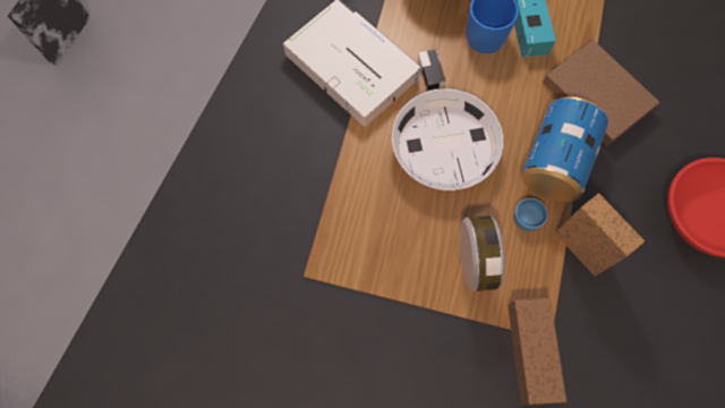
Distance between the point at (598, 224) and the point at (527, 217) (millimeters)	115 mm
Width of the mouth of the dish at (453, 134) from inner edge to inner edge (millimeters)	136 mm
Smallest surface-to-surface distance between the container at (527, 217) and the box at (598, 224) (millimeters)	17 mm
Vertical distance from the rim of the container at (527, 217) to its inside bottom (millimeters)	15 mm
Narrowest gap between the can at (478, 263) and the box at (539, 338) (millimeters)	22 mm
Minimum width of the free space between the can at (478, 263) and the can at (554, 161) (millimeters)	72 mm
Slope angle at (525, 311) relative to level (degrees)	0 degrees
